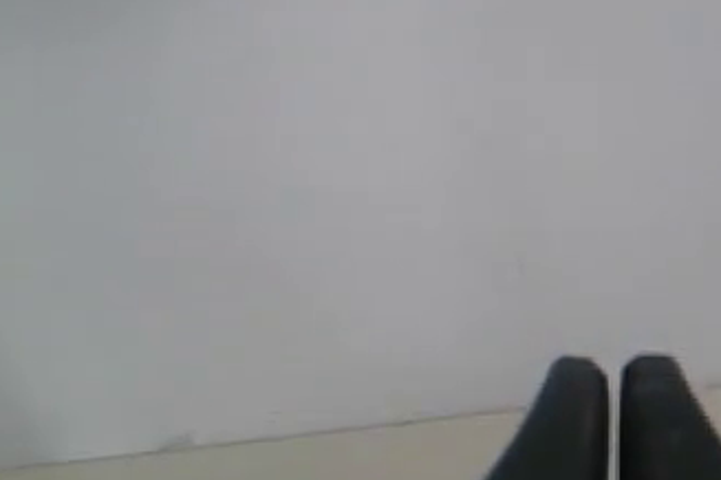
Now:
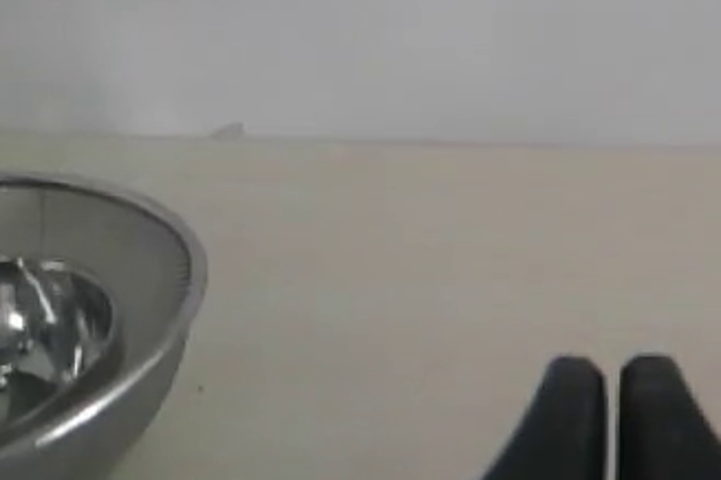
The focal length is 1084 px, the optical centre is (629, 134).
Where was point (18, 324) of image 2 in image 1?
out of view
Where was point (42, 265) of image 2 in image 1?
out of view
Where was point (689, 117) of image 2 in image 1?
[701, 368]
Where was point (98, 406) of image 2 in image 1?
out of view
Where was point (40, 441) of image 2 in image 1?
out of view
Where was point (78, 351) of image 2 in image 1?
out of view
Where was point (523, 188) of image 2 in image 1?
out of view
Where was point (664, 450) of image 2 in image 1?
on the gripper
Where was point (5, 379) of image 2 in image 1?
out of view
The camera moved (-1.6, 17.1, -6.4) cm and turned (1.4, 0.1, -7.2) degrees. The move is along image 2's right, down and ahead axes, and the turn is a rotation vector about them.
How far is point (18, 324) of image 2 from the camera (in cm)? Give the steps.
Same point in image 1: out of view, so can't triangulate
Estimated depth ≈ 43.2 cm
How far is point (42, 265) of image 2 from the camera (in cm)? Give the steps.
Same point in image 1: out of view, so can't triangulate
Estimated depth ≈ 43.5 cm
